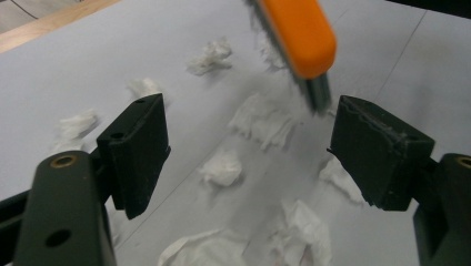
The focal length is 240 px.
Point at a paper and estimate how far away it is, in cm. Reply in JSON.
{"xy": [211, 248], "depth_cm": 15.9}
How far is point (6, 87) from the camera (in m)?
0.258
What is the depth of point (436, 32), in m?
0.313
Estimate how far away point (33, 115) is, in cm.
23.2
